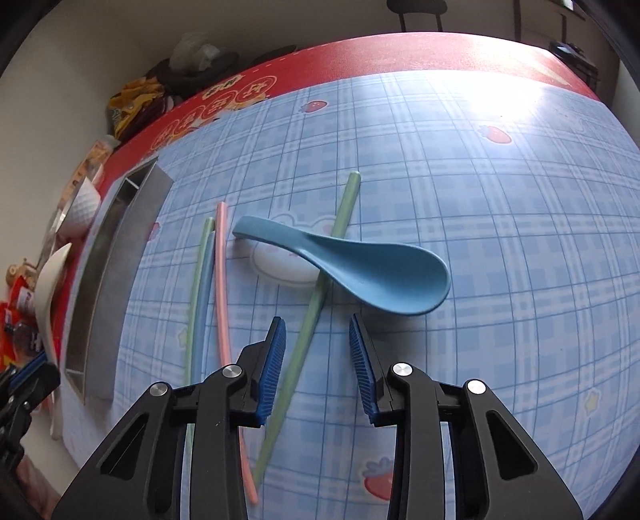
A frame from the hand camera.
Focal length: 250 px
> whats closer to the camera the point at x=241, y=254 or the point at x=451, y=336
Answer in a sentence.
The point at x=451, y=336 is nearer the lens.
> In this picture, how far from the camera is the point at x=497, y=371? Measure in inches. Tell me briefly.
Close to 3.6 in.
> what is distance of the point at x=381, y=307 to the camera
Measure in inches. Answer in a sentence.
I'd say 4.4 in.
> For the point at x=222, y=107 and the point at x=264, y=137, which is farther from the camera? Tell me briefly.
Farther: the point at x=222, y=107
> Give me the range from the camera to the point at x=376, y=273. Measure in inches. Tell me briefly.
4.8 in.
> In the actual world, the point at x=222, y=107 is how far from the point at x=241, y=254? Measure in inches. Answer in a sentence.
I'd say 11.7 in.
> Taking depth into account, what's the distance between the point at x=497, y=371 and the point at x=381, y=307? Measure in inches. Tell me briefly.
Roughly 2.9 in.
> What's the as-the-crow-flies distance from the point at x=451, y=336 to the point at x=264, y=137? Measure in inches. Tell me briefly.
Close to 9.3 in.
